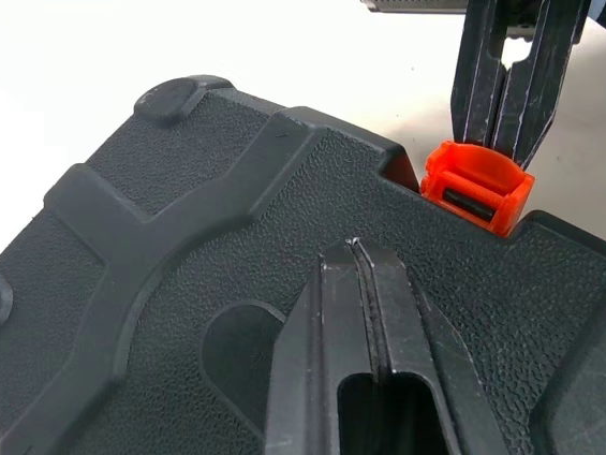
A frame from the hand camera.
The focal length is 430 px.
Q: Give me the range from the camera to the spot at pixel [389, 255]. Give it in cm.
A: 8.8
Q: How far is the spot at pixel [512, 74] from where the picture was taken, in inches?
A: 4.7
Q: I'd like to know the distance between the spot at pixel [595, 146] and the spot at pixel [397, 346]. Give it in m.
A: 0.135
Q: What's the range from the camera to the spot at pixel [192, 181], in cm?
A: 14.0
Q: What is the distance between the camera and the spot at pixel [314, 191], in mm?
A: 121
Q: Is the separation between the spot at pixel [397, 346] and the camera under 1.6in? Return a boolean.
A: false
